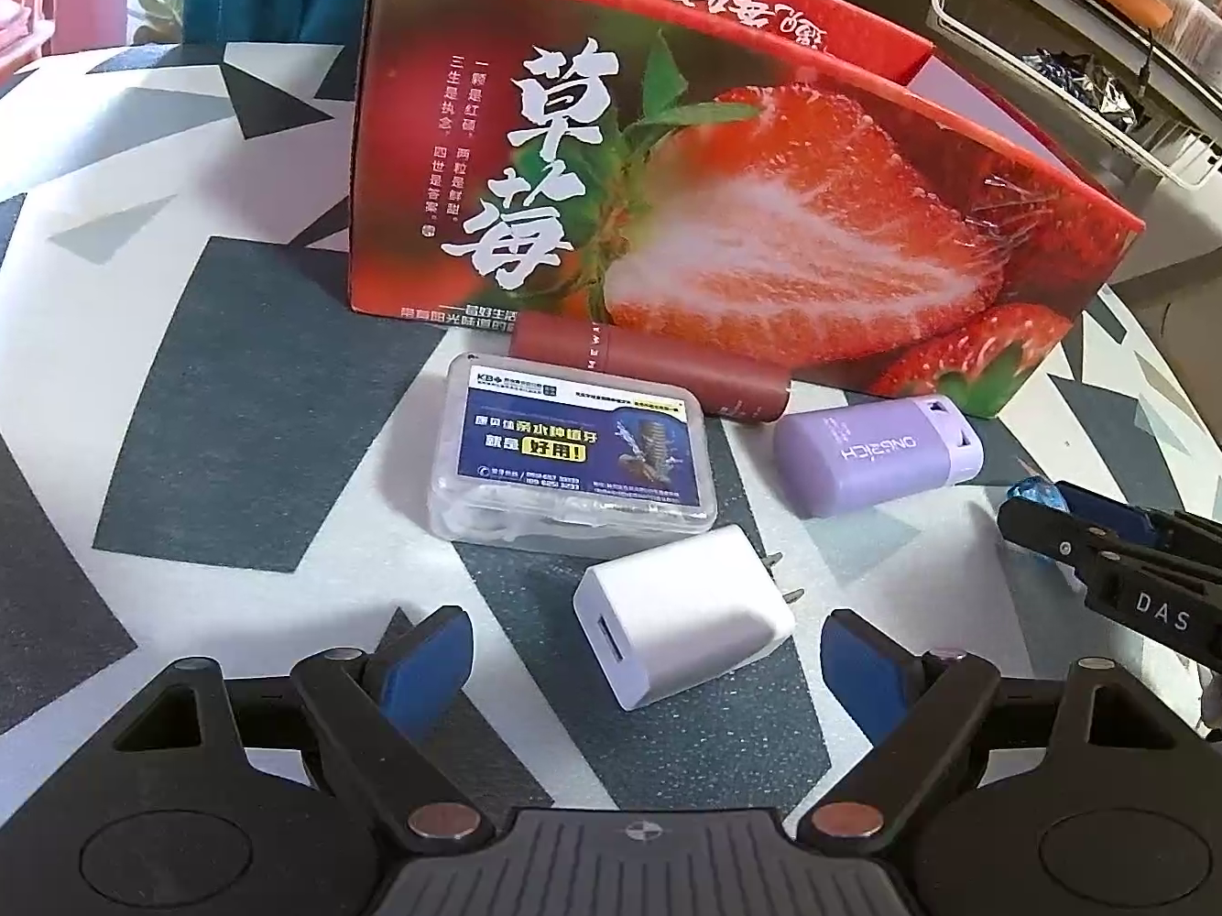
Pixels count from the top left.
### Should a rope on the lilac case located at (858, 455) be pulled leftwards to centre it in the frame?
yes

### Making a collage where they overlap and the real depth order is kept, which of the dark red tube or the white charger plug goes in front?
the white charger plug

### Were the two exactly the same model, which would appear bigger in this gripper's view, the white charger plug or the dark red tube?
the white charger plug

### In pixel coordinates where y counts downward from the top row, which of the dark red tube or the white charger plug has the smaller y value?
the dark red tube

